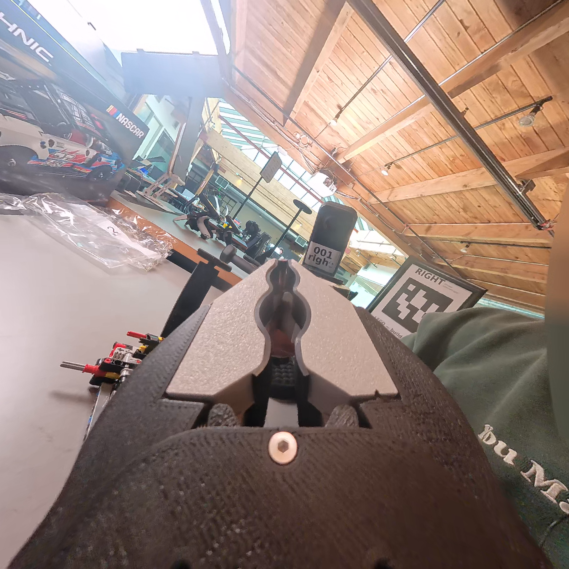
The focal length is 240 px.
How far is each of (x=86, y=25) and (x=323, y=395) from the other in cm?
76.8

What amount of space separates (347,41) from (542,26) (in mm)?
1912

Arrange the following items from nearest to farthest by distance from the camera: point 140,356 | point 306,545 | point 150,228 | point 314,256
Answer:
point 306,545
point 140,356
point 314,256
point 150,228

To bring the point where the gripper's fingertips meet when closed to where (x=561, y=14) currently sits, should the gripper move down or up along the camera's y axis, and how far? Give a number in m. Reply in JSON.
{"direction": "up", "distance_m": 1.689}

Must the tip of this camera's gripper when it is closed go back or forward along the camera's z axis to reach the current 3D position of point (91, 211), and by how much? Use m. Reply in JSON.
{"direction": "forward", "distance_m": 0.341}

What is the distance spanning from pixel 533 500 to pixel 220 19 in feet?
2.494

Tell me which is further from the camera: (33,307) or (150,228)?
(150,228)

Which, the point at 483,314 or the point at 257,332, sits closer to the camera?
the point at 257,332

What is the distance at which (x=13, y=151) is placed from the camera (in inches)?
15.44

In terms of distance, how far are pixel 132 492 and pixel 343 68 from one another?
4.331 metres

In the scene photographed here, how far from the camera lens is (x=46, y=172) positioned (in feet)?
1.469

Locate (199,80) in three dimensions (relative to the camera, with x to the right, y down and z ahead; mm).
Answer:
(-190, -458, 536)

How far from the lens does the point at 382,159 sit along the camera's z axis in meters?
4.243

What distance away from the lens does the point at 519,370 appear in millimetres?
264

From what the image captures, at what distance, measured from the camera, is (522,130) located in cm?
243.0

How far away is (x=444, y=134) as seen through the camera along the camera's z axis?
307.6 cm

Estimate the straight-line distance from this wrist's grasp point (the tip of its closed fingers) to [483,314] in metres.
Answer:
0.372

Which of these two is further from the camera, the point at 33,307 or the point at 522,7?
the point at 522,7

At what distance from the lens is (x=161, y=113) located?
3994mm

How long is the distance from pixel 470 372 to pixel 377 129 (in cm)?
423.8

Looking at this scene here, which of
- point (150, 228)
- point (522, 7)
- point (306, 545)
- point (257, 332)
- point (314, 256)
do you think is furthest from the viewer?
point (522, 7)

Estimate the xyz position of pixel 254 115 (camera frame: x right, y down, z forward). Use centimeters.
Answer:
(-61.0, -345.4, 488.6)

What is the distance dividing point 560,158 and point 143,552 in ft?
12.291

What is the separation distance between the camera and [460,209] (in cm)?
402.3

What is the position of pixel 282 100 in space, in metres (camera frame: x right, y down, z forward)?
(-0.042, -3.446, 4.459)

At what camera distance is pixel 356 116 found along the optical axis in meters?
3.758

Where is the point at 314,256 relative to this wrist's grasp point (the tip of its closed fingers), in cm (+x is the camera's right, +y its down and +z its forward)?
(3.8, -2.1, 14.5)
